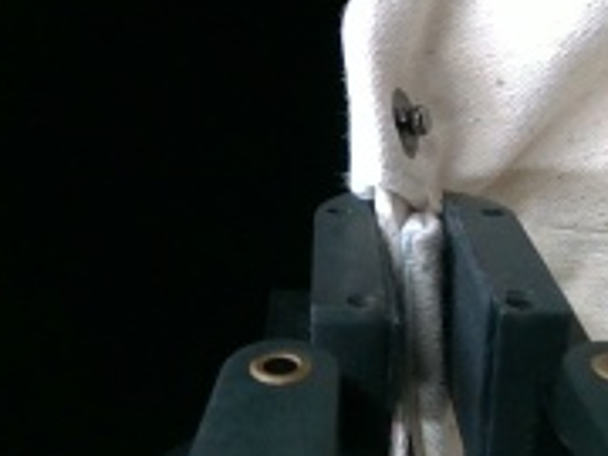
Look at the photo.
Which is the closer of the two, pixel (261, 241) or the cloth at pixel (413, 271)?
The cloth at pixel (413, 271) is nearer the lens.

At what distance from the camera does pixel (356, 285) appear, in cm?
Close to 8.5 centimeters.

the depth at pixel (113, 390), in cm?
120.7 centimeters or so.

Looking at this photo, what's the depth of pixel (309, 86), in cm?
That's 125.0 centimeters.

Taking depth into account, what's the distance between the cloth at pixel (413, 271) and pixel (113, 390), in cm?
Around 118.2 centimeters, point to point.

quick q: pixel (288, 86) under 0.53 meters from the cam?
No.

